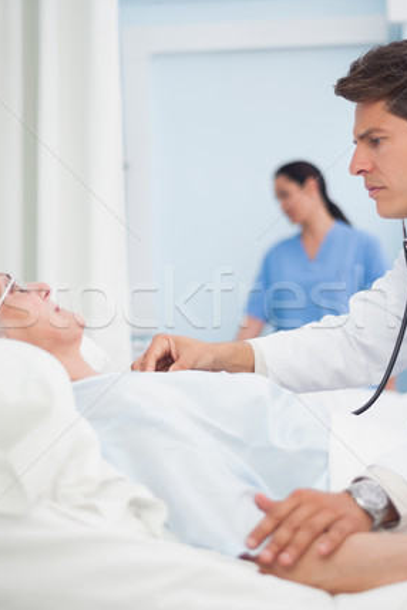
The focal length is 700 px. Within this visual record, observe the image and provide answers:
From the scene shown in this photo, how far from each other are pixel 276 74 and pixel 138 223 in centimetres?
76

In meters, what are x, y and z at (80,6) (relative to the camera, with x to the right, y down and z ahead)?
(-0.31, -0.74, 1.74)

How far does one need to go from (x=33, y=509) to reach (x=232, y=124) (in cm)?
212

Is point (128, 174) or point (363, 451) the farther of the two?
point (128, 174)

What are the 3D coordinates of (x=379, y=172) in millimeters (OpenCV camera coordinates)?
(266, -201, 1063)

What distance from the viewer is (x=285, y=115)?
2596 millimetres

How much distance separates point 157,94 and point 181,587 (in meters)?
2.25

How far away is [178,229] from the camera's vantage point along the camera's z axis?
8.34 ft

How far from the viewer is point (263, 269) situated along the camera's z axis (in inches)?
81.1

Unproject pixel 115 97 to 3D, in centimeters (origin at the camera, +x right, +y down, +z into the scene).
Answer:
(-22, -52, 173)

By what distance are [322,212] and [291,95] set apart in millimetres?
732

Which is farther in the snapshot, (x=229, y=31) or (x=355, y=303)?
(x=229, y=31)

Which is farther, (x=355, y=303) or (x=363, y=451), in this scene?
(x=355, y=303)

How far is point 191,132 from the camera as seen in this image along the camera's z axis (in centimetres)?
262

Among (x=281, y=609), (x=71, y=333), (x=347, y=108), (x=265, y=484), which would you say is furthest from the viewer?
(x=347, y=108)

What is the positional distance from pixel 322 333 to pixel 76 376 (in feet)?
1.59

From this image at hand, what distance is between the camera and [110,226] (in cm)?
170

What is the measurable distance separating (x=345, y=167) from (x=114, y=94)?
40.9 inches

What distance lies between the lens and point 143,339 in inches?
74.3

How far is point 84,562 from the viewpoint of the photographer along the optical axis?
0.68 m

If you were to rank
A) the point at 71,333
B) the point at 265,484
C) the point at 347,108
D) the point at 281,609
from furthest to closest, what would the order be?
the point at 347,108
the point at 71,333
the point at 265,484
the point at 281,609

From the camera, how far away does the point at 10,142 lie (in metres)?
1.72

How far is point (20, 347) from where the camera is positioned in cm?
78
